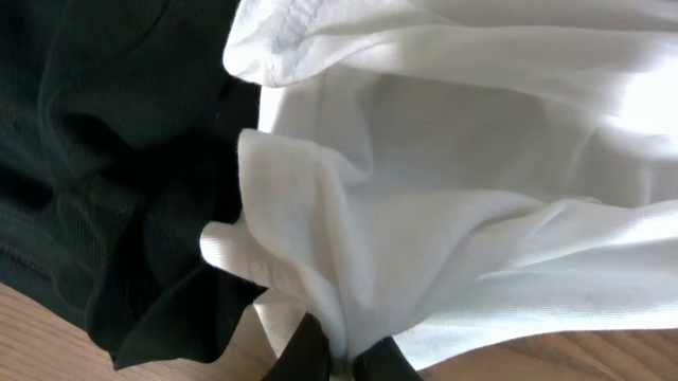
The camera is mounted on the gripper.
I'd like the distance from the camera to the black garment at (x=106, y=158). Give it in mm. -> It's 110 mm away.
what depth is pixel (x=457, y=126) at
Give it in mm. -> Roughly 123 mm from the viewpoint.
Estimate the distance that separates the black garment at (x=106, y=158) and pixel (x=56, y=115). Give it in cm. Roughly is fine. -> Around 2 cm, point to point.
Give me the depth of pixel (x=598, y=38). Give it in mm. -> It's about 110 mm away.
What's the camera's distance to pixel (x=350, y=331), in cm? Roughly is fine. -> Approximately 8 cm.
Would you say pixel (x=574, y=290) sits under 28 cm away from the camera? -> yes
